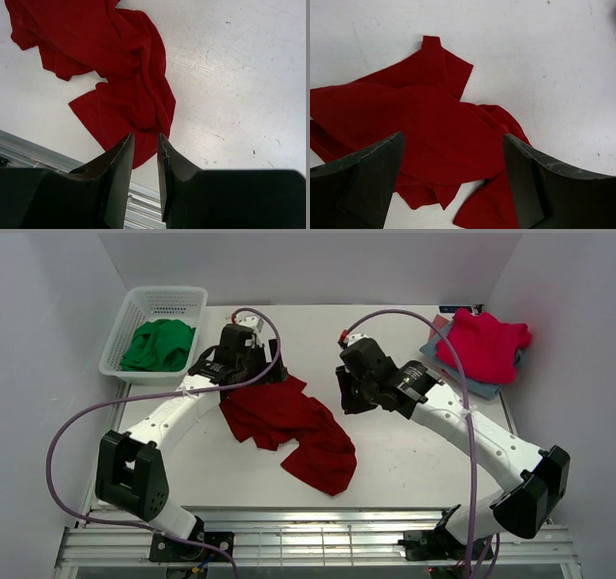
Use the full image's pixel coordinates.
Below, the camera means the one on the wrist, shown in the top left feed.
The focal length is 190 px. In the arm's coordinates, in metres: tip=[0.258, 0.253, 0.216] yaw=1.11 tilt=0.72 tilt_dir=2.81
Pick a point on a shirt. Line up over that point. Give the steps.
Shirt: at (119, 72)
Spot straight below the gripper: (161, 110)
Offset right in the image: about -0.069 m
Offset up in the image: about 0.062 m
Image right, in the arm's axes = (cos(yaw), sin(yaw)) = (cos(1.11), sin(1.11)) = (0.445, 0.896)
Image up, in the arm's axes = (-sin(yaw), cos(yaw)) = (-0.896, 0.445)
Move = offset right * image right + offset up * image up = -0.069 * (0.445, 0.896) + 0.062 * (-0.896, 0.445) = (-0.086, -0.034) m
Target = tip + move = (0.258, 0.253) + (-0.086, -0.034) = (0.172, 0.219) m
Distance to move = sqrt((-0.086)^2 + (-0.034)^2) = 0.092 m
Already lined up (within 0.02 m)? 0.092 >= 0.02, so no
